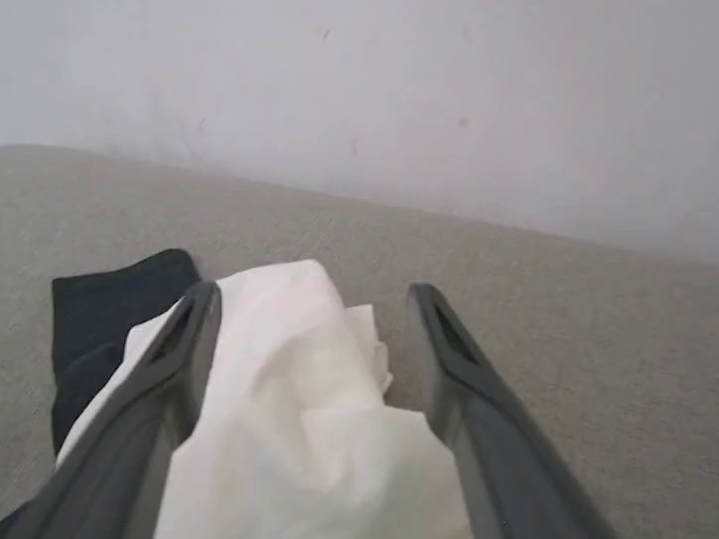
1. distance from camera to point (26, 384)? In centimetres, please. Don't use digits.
Twenty-eight centimetres
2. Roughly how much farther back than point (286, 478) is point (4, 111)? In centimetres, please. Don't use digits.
Sixty-two centimetres
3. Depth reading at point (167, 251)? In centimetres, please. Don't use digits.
Thirty-seven centimetres
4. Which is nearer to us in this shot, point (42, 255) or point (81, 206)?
Point (42, 255)
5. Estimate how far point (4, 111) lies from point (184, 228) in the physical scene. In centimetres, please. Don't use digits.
Sixty-eight centimetres
